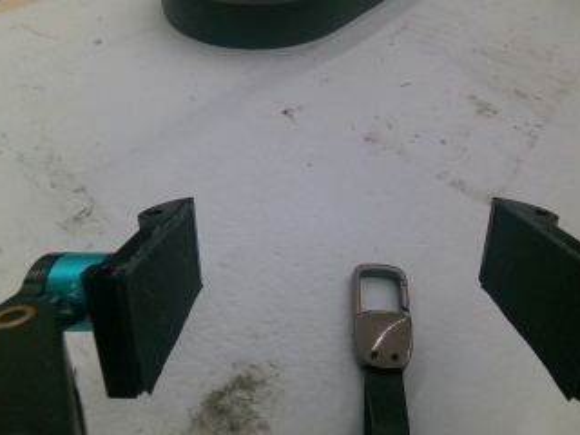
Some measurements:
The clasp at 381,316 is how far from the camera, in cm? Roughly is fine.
About 14 centimeters from the camera.

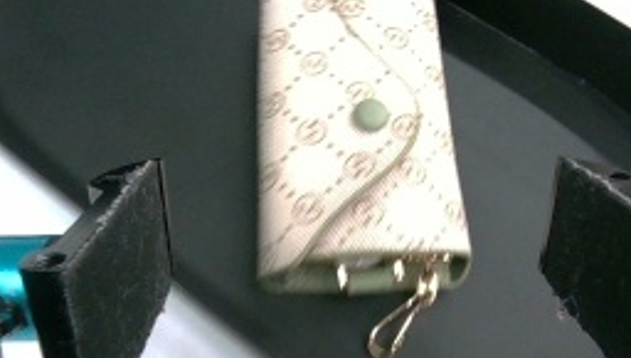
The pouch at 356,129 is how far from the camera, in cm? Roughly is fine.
About 15 centimeters from the camera.

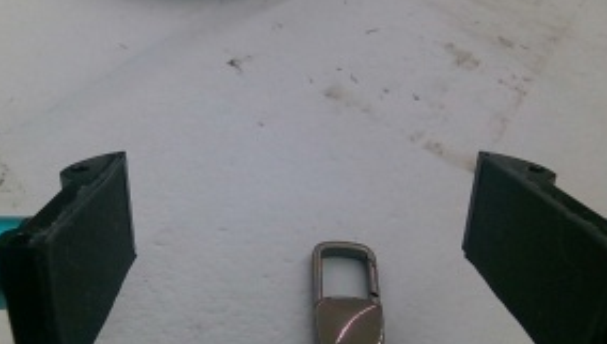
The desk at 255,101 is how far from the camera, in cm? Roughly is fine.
About 21 centimeters from the camera.

